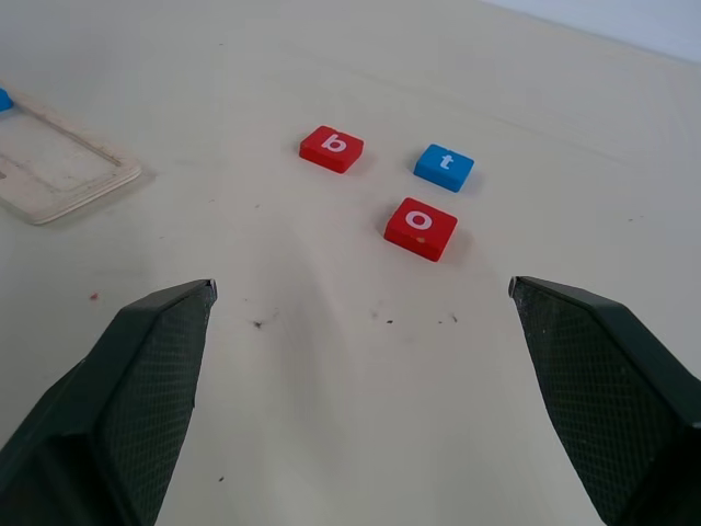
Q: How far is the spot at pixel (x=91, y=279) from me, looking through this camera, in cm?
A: about 18.7 centimetres
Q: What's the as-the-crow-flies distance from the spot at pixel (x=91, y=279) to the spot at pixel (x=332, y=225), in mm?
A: about 116 millimetres
